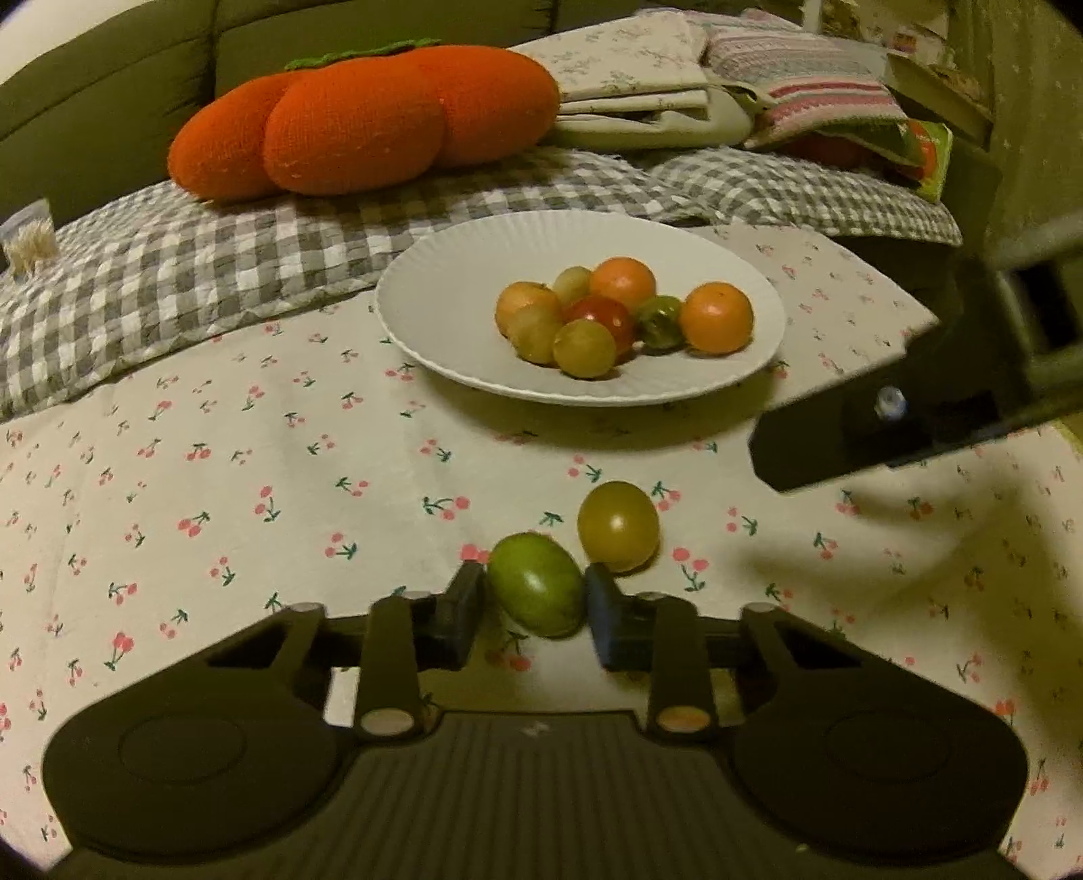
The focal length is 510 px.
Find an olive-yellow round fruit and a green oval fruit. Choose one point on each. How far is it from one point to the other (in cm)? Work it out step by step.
Olive-yellow round fruit: pixel (618, 525), depth ~ 15.8 cm
Green oval fruit: pixel (537, 593), depth ~ 14.0 cm
Gap across the image ~ 3.1 cm
Depth gap = 15.8 - 14.0 = 1.8 cm
Total distance = sqrt(gap across the image**2 + depth gap**2) = sqrt(3.1**2 + 1.8**2) = 3.6 cm
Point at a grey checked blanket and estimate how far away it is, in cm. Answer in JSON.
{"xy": [170, 265], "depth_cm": 26.5}
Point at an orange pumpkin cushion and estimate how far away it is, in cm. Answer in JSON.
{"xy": [359, 116], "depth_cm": 25.7}
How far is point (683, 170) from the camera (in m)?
0.480
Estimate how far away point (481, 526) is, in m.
0.184
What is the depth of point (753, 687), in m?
0.075
